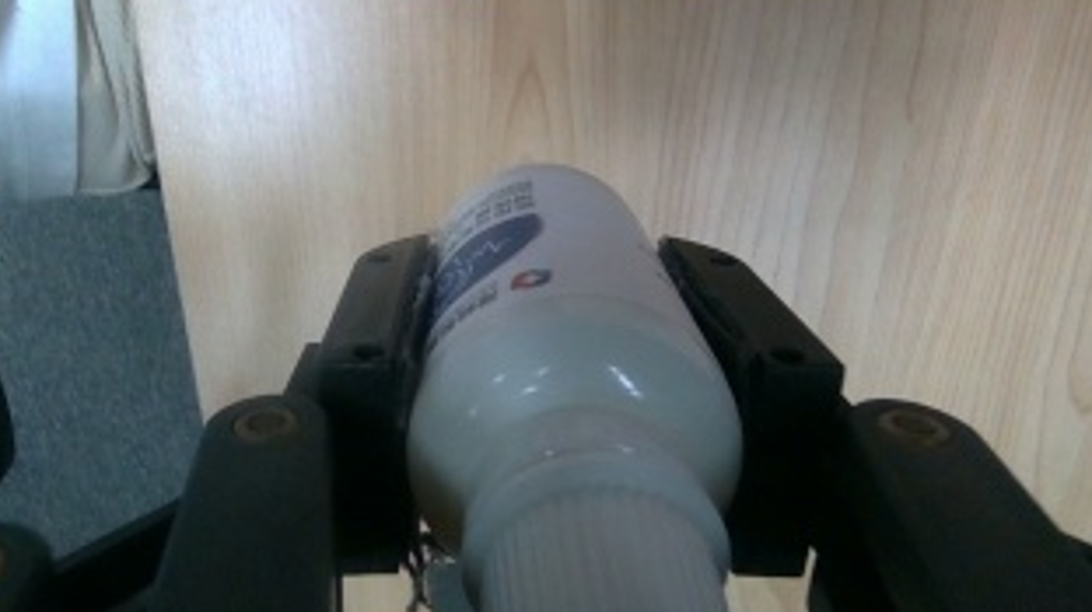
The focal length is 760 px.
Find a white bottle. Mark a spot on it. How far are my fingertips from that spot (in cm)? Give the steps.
Where the fingertips would meet: at (527, 313), depth ~ 11.2 cm
White bottle: at (575, 435), depth ~ 6.5 cm
Forward = object depth - fingertip depth = 6.5 - 11.2 = -4.7 cm
Right of the fingertips ~ 0.0 cm
Down from the fingertips ~ 0.8 cm
Distance = sqrt(forward**2 + right**2 + down**2) = sqrt((-4.7)**2 + 0.0**2 + 0.8**2) = 4.8 cm
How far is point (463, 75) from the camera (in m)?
0.248
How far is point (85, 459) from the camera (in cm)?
104.9
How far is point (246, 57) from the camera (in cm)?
24.5
